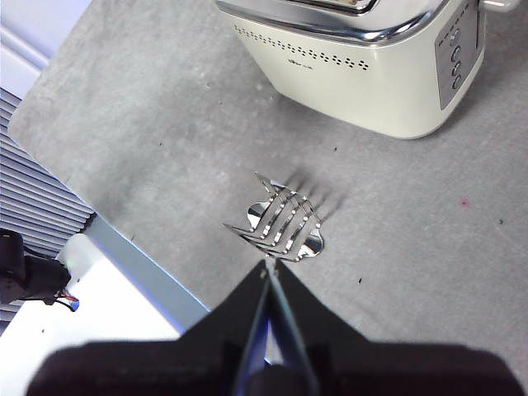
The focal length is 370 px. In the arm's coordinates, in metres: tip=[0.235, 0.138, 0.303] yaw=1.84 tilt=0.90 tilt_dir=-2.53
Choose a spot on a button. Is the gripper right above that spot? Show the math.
Button: pixel (455, 55)
Where the gripper would land: (383, 350)
Offset right in the image ≈ 0.105 m
Offset up in the image ≈ 0.229 m
Image right, in the arm's axes = (cos(yaw), sin(yaw)) = (cos(1.84), sin(1.84)) = (-0.266, 0.964)
Image up, in the arm's axes = (-sin(yaw), cos(yaw)) = (-0.964, -0.266)
Move = offset right × image right + offset up × image up = 0.105 × (-0.266, 0.964) + 0.229 × (-0.964, -0.266) = (-0.249, 0.040) m
Target = tip + move = (0.235, 0.138) + (-0.249, 0.040) = (-0.014, 0.178) m
Distance to move = √((-0.249)² + 0.040²) = 0.252 m
Lined up (within 0.02 m)? 0.252 ≥ 0.02, so no
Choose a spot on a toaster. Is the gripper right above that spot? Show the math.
Toaster: pixel (388, 66)
Where the gripper would land: (383, 350)
Offset right in the image ≈ 0.049 m
Offset up in the image ≈ 0.202 m
Image right, in the arm's axes = (cos(yaw), sin(yaw)) = (cos(1.84), sin(1.84)) = (-0.266, 0.964)
Image up, in the arm's axes = (-sin(yaw), cos(yaw)) = (-0.964, -0.266)
Move = offset right × image right + offset up × image up = 0.049 × (-0.266, 0.964) + 0.202 × (-0.964, -0.266) = (-0.208, -0.006) m
Target = tip + move = (0.235, 0.138) + (-0.208, -0.006) = (0.027, 0.132) m
Distance to move = √((-0.208)² + (-0.006)²) = 0.208 m
Lined up (within 0.02 m)? 0.208 ≥ 0.02, so no
